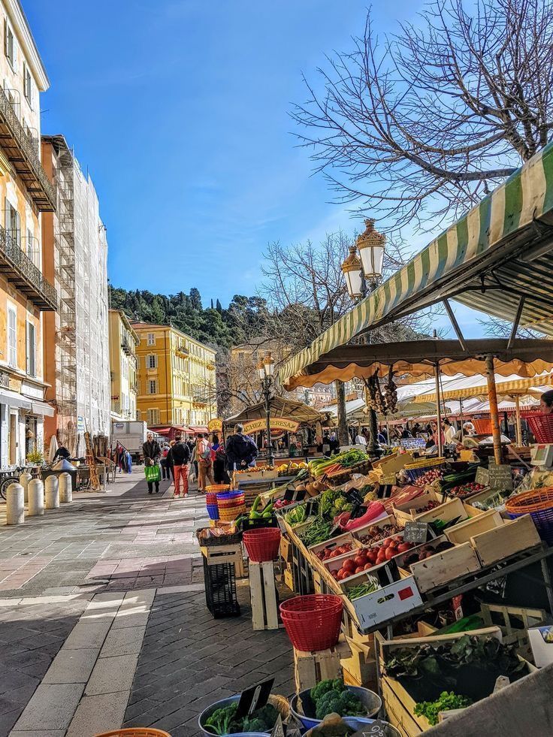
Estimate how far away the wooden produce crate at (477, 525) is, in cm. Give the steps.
Edge pixels: (448, 540), (500, 514)
Actual span ~ 36.8 cm
Span in pixels = sqrt((500 - 448)**2 + (540 - 514)**2) = 58 px
Focal length ~ 600 px
Distance = focal length * actual span / span in pixels = 600 * 36.8 / 58 = 380.7 cm
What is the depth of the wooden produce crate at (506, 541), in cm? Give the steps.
Edge pixels: (476, 553), (536, 528)
Actual span ~ 35.6 cm
Span in pixels = sqrt((536 - 476)**2 + (553 - 528)**2) = 65 px
Distance = focal length * actual span / span in pixels = 600 * 35.6 / 65 = 328.6 cm
